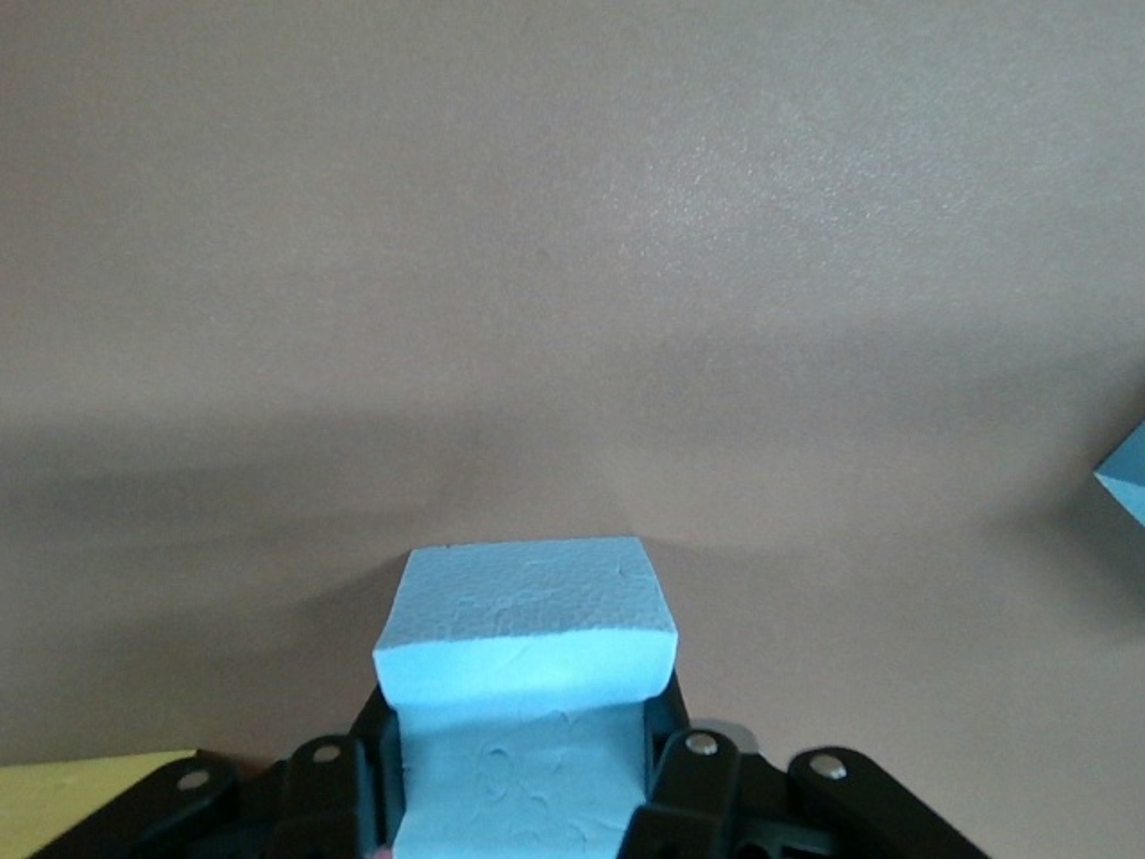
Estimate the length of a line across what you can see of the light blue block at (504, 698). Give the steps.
Actual size ≈ 4.9 cm
Edges: (387, 698), (646, 698)
Size in the image = 646 - 387 = 259 px
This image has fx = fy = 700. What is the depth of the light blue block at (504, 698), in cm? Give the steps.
Distance = focal length × actual size / size in the image = 700 × 4.9 / 259 = 13.2 cm
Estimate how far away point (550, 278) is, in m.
0.17
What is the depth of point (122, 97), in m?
0.16
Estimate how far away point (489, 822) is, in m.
0.13
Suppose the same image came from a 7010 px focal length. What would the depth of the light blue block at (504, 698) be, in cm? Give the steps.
Distance = focal length × actual size / size in the image = 7010 × 4.9 / 259 = 132.6 cm
